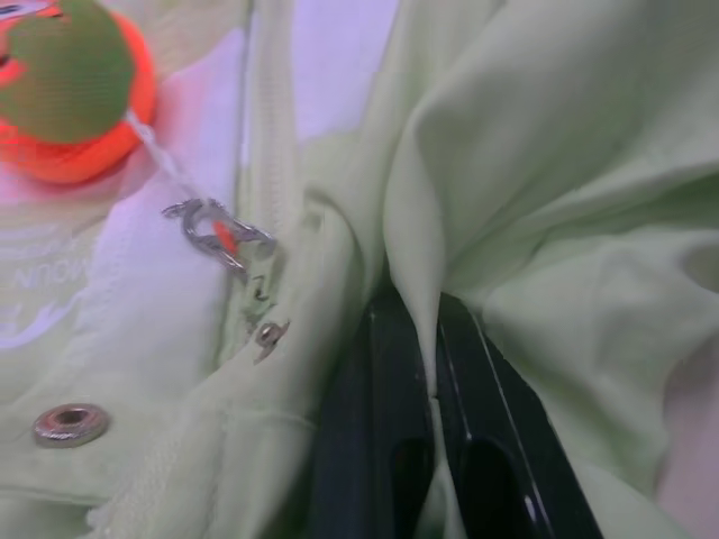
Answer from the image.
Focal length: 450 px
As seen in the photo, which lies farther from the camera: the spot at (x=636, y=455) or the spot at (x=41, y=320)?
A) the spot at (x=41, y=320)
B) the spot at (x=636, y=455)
A
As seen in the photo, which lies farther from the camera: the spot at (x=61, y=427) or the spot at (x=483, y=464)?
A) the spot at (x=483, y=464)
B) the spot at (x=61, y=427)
B
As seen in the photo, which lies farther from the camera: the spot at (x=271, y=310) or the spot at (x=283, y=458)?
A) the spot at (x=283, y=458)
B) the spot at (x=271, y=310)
B
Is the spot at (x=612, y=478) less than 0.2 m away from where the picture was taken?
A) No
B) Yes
B
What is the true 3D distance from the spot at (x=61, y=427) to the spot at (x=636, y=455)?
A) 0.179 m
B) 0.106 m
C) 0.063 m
B
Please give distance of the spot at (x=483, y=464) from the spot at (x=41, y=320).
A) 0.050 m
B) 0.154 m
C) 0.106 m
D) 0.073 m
C
